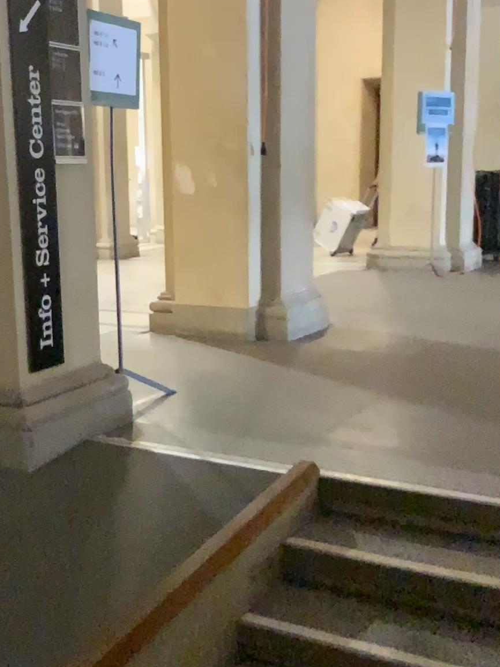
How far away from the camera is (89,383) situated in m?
3.95

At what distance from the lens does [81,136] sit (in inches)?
150

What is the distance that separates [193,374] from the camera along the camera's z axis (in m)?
4.70

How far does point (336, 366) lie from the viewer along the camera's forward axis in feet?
15.6

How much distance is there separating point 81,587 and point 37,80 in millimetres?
2017

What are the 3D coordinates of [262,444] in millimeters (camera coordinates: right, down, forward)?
(54, 465, 3911)

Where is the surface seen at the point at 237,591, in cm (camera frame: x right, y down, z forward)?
(-4, 80, 289)

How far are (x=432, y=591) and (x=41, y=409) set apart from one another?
163 cm

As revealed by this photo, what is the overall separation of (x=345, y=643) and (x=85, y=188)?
2122 millimetres

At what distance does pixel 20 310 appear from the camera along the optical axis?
3550 millimetres

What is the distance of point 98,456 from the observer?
3.69m

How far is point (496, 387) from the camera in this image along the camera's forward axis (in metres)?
4.50

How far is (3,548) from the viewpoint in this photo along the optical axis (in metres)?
2.94

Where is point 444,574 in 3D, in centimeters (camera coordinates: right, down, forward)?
(60, 74, 291)

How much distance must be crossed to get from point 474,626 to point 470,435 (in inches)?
45.6

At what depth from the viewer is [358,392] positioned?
4.43 metres
